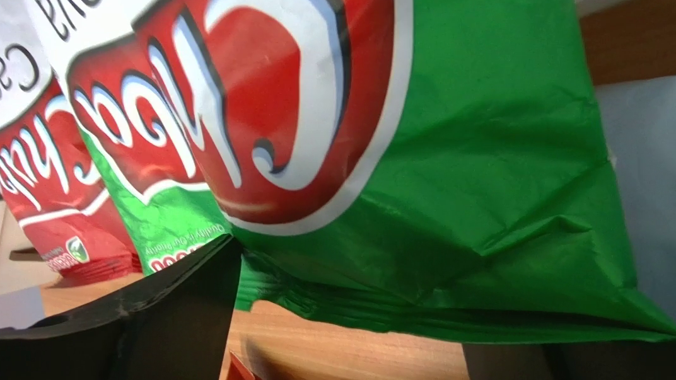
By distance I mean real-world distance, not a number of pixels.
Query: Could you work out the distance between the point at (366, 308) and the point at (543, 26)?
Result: Approximately 3.0 in.
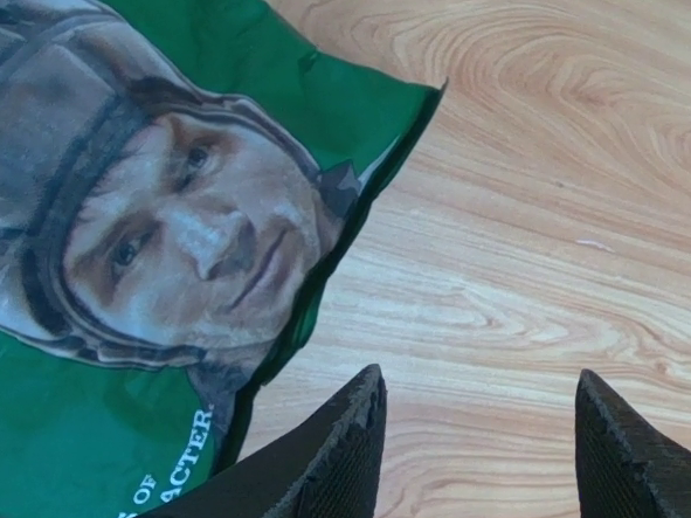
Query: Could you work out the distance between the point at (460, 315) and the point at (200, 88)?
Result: Approximately 5.1 in.
